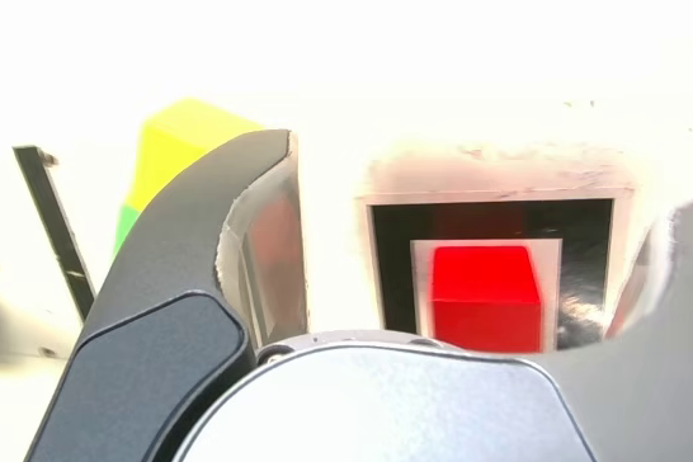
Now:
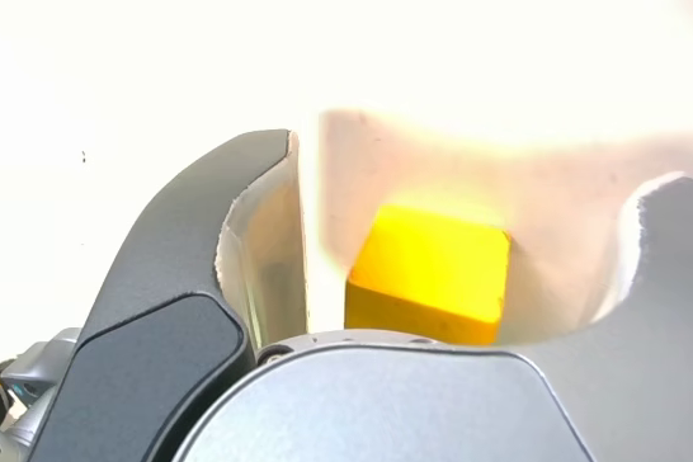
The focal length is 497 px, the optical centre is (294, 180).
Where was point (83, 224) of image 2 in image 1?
out of view
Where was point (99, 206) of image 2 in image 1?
out of view
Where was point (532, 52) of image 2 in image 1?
[285, 0]
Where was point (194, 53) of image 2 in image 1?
out of view
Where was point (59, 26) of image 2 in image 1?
out of view
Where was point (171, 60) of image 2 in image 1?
out of view
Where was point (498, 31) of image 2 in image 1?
out of view
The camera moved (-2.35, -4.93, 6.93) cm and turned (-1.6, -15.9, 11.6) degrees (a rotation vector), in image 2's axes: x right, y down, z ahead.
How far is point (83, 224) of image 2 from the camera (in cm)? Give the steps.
Same point in image 1: out of view, so can't triangulate
Depth ≈ 24.1 cm
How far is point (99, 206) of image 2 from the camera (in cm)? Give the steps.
Same point in image 1: out of view, so can't triangulate
Depth ≈ 22.8 cm
